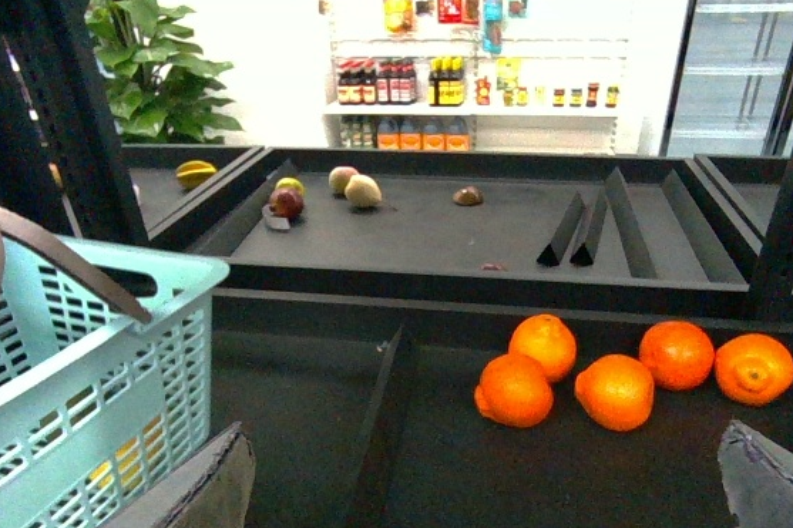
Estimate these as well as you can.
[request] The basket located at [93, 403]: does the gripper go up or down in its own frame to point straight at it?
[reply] down
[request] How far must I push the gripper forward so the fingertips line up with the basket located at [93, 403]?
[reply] 227 mm
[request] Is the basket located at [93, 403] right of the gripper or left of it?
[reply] left
